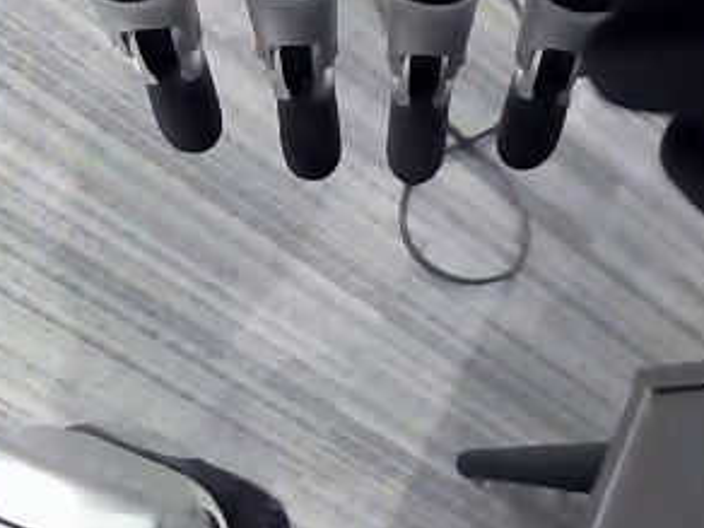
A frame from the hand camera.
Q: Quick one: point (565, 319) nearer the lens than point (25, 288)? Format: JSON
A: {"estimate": false}
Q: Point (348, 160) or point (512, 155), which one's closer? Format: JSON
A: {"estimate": "point (512, 155)"}
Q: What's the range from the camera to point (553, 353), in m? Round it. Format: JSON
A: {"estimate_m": 0.70}
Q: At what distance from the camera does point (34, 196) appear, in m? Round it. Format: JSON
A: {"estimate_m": 0.59}
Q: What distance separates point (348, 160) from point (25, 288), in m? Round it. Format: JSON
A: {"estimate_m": 0.28}
